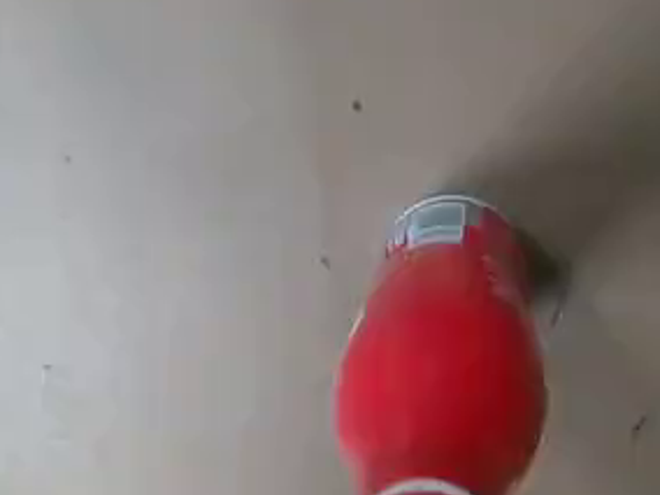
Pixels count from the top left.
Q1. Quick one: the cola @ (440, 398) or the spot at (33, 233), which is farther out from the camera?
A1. spot at (33, 233)

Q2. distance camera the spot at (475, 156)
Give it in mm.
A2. 303

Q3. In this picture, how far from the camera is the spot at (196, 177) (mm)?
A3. 322

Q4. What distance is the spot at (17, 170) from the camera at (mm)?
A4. 333

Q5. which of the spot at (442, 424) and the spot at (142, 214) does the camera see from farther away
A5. spot at (142, 214)

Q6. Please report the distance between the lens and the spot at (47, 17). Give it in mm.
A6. 314

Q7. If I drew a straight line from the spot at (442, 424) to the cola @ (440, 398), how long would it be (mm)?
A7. 8

